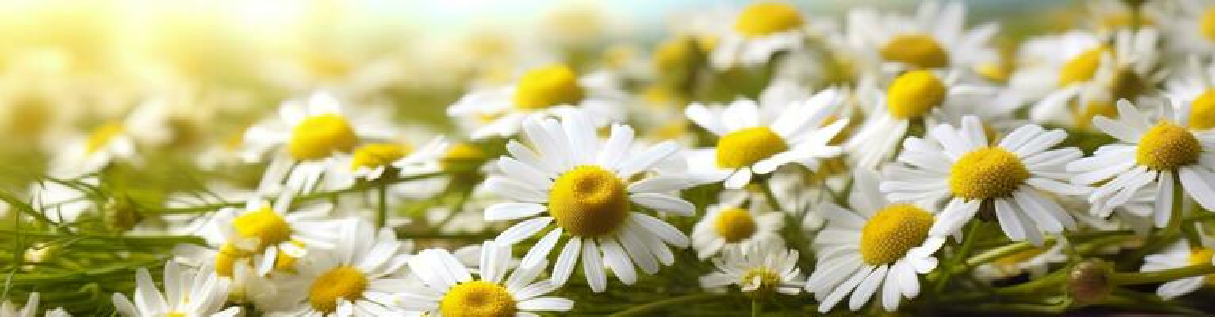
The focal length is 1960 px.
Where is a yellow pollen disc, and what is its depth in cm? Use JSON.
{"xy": [589, 202], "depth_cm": 22.7}
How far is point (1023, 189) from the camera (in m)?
0.225
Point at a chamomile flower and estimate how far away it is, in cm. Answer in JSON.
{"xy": [590, 198], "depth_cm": 22.8}
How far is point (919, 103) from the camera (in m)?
0.259
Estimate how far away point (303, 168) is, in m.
0.273
